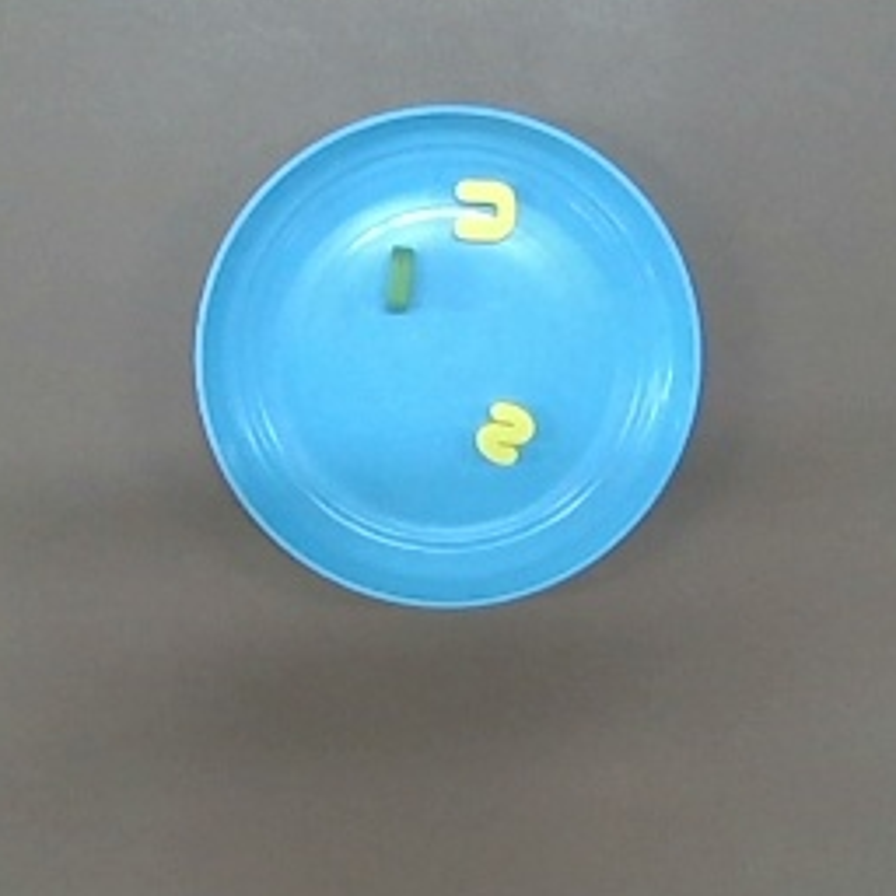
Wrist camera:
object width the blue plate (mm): 197
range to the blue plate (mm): 552
